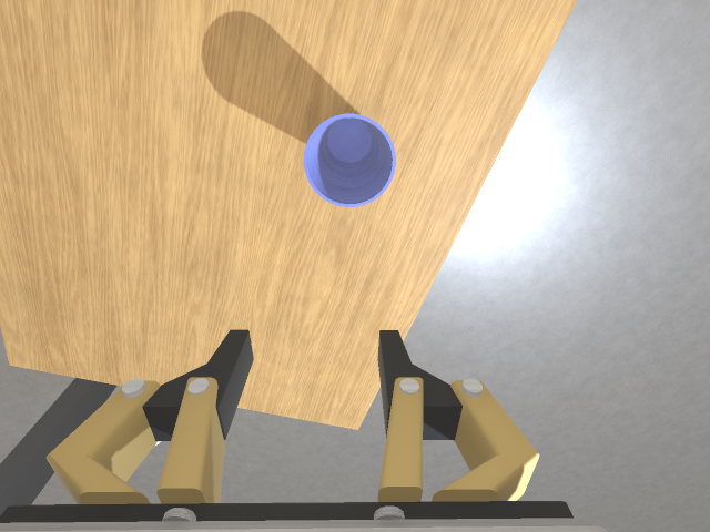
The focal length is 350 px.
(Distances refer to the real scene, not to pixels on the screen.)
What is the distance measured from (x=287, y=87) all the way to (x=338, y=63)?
57 mm

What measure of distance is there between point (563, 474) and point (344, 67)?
2.841 m

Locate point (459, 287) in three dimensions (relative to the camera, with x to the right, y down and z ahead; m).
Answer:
(0.460, 0.095, 1.524)

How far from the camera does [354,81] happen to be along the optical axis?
356 millimetres

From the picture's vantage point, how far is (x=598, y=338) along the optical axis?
5.533 ft

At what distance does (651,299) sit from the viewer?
1.575m

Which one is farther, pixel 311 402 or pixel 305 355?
pixel 311 402

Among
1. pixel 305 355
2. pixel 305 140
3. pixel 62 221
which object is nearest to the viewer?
pixel 305 140

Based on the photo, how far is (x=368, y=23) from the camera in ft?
1.088

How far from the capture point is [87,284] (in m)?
0.472

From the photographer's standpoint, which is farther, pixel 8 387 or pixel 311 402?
pixel 8 387

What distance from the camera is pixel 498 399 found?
1896 mm

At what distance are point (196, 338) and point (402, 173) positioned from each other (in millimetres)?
384

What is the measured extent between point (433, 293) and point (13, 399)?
2243mm

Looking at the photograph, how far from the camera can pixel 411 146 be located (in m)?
0.389

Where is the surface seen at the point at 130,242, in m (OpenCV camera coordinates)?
(-0.286, -0.030, 0.442)

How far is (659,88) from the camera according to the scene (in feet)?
3.747
